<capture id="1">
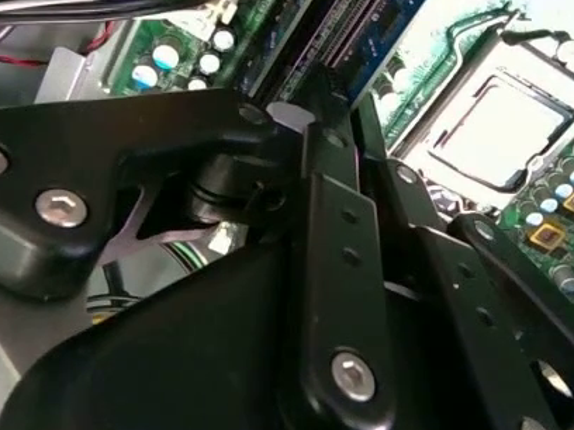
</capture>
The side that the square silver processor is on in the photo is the right.
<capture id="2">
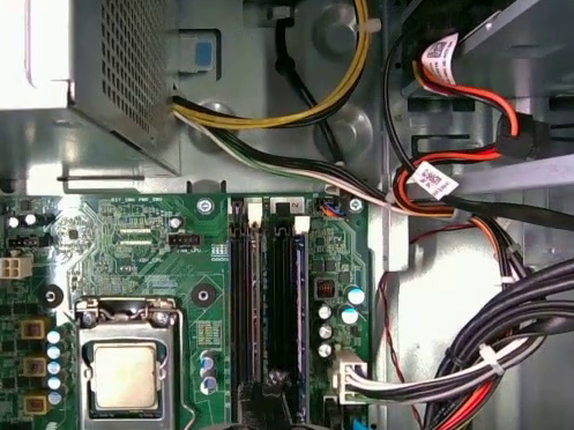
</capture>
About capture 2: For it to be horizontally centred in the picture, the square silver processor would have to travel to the right.
